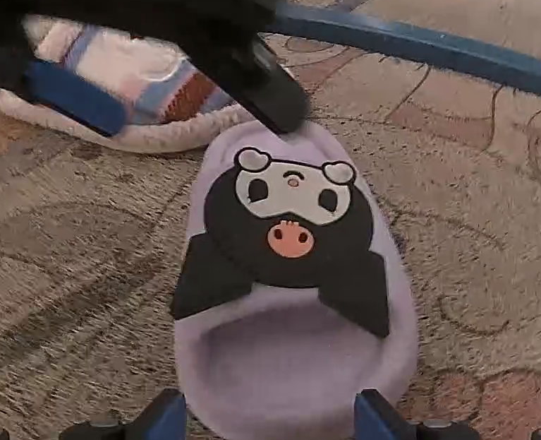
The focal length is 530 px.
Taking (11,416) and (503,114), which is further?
(503,114)

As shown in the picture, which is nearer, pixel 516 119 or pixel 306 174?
pixel 306 174

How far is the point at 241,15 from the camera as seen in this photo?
0.299 feet

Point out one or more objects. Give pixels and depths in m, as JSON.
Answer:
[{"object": "lilac slipper", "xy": [290, 296], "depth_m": 0.155}]

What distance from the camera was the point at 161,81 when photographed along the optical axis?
1.035 feet

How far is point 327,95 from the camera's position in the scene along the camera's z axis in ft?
1.304

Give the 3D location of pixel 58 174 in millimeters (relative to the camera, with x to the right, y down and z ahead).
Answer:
(-144, -33, 339)

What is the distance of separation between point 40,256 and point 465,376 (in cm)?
22.9

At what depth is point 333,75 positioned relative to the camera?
16.81 inches

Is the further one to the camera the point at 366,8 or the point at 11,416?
the point at 366,8

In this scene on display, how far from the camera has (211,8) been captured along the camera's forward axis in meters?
0.092

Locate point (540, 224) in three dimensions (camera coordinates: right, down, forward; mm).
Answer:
(157, -1, 280)

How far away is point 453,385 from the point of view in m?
0.206

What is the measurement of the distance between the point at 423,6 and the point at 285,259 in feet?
2.244

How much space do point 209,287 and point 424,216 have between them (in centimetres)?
17.0

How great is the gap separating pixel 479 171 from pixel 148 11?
0.271 meters

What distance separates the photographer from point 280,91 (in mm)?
123

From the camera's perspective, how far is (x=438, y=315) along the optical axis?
234 millimetres
